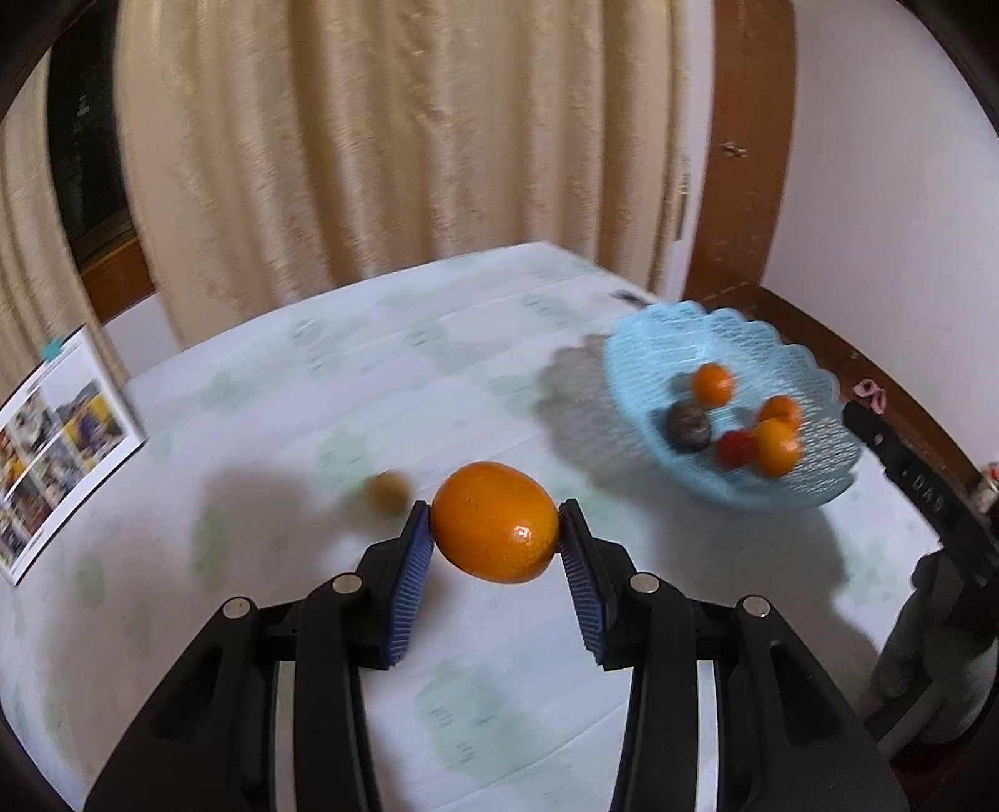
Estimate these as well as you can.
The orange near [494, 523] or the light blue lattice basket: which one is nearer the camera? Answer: the orange
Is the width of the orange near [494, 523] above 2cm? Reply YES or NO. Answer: YES
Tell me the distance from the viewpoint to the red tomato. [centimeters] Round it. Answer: 23cm
